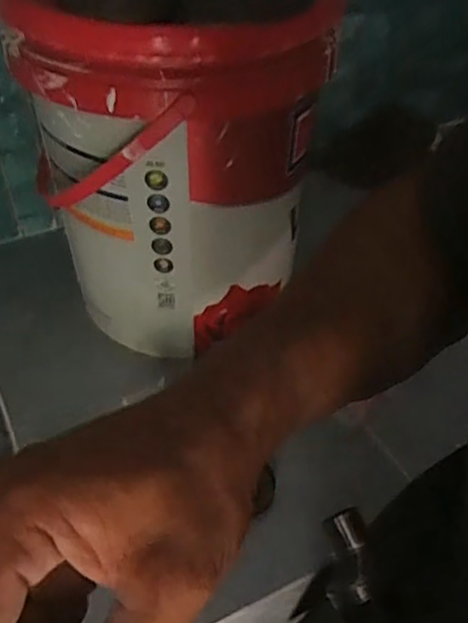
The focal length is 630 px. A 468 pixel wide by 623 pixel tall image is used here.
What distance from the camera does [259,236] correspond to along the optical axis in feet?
2.131

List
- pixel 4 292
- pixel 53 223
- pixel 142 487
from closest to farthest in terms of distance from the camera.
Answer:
pixel 142 487 < pixel 4 292 < pixel 53 223

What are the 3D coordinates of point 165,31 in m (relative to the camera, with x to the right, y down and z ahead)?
(-0.050, -0.206, 0.469)

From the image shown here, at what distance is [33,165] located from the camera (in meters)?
0.837

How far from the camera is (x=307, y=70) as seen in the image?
55.7 centimetres

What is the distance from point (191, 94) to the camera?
1.591 ft

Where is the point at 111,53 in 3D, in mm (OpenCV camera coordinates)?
(-90, -190, 471)

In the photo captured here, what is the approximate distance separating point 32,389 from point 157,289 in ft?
0.612

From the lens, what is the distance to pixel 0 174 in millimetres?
824

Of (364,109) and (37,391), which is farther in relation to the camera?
(364,109)

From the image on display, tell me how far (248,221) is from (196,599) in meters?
0.465

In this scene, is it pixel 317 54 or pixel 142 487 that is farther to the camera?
pixel 317 54

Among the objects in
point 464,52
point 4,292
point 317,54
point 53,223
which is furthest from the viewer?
point 464,52

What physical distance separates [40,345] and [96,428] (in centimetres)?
52.8

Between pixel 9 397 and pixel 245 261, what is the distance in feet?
0.991

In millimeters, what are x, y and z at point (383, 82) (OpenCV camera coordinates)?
(244, -375, 1040)

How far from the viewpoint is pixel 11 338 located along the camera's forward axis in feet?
2.376

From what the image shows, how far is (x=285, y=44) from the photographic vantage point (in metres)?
0.512

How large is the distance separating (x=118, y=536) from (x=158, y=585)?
19 mm

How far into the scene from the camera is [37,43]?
1.643ft

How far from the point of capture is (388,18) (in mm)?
964

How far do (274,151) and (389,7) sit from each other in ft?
1.664

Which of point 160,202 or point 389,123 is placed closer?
point 160,202
